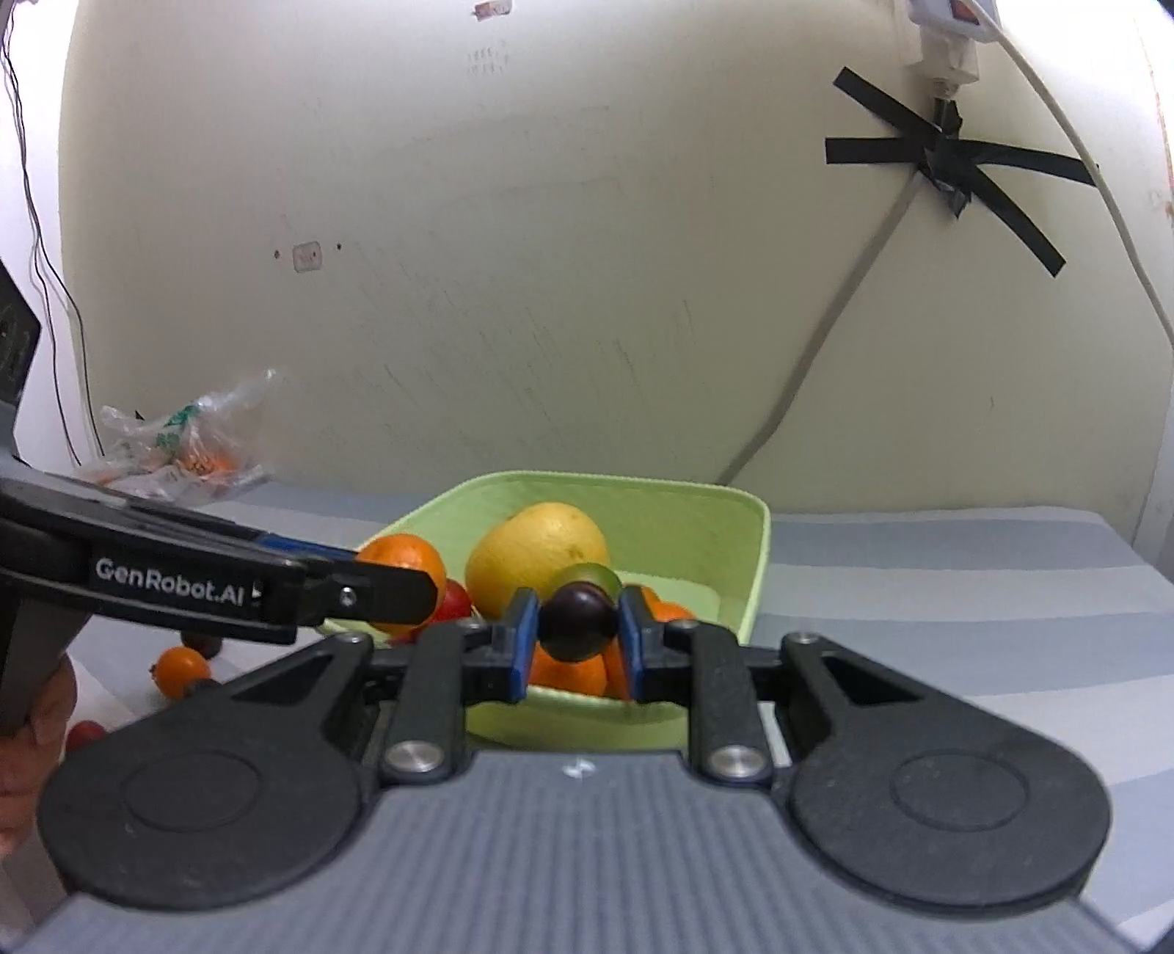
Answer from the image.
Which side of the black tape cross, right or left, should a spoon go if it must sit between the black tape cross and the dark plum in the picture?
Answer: Left
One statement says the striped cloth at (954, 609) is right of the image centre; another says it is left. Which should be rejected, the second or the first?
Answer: The second
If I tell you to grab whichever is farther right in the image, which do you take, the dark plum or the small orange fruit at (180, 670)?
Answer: The dark plum
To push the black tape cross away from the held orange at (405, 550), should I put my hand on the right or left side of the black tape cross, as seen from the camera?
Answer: Left
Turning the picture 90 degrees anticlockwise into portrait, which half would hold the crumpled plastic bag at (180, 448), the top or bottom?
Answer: Bottom
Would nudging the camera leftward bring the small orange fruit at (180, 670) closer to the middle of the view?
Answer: Yes
